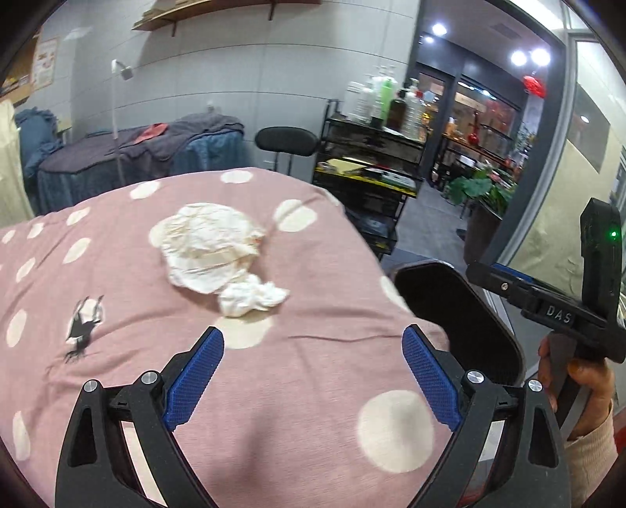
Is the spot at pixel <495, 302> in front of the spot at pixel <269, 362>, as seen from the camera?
Nope.
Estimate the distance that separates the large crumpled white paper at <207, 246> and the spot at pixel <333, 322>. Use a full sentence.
Between the large crumpled white paper at <207, 246> and the spot at pixel <333, 322>, the distance is 0.17 metres.
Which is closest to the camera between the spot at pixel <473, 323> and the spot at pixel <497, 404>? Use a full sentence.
Out of the spot at pixel <473, 323> and the spot at pixel <497, 404>, closest to the camera is the spot at pixel <497, 404>.
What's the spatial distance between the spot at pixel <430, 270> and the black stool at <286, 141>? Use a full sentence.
The actual distance between the spot at pixel <430, 270> and the black stool at <286, 141> is close to 0.90 metres.
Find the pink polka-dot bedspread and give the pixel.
<305, 375>
